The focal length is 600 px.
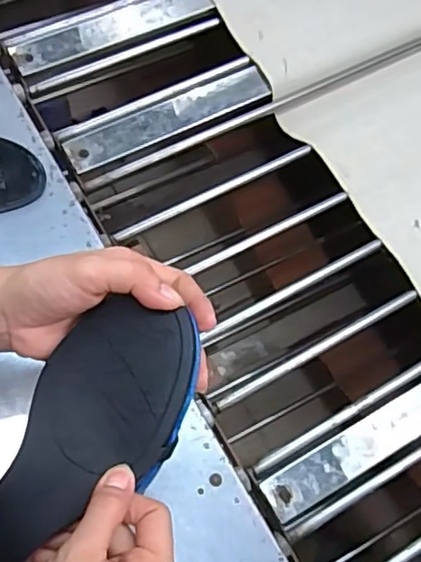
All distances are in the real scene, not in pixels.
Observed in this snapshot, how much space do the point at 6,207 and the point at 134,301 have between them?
258 millimetres

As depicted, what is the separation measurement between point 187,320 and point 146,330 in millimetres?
25

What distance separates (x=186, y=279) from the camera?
14.78 inches

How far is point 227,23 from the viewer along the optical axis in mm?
742

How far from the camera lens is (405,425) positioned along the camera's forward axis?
0.61 meters

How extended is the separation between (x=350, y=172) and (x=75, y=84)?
1.057ft

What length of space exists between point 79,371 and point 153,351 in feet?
0.15

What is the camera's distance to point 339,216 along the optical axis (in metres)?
0.94

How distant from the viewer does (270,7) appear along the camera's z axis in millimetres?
766

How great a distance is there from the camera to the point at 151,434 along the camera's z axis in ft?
1.08

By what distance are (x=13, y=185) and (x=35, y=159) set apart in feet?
0.12

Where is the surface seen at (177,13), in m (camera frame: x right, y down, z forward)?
(-0.045, -0.316, 0.727)

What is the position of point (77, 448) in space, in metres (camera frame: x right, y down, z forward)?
(-0.076, 0.095, 0.329)

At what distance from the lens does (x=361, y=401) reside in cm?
61.1

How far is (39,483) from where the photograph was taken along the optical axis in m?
0.32

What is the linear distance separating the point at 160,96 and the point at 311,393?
0.46m

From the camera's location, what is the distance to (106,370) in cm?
34.4

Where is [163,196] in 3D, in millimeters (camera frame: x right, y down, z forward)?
(-78, -128, 925)
